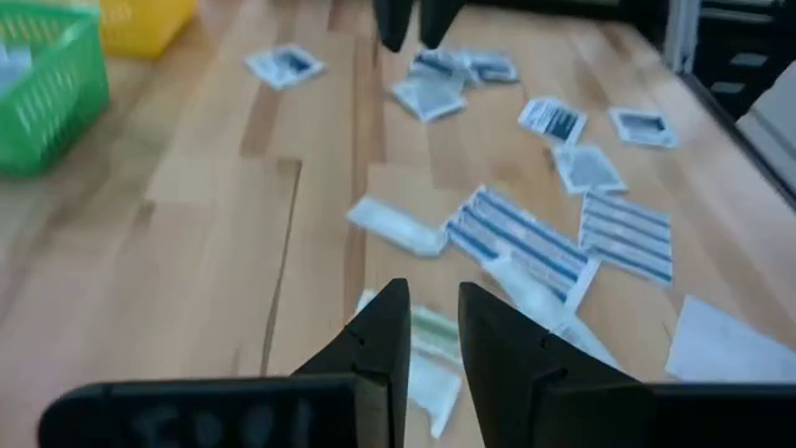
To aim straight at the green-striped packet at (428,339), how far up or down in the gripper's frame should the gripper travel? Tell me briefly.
About 2.6in down.
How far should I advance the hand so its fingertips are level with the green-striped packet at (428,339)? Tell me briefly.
Roughly 2.9in.
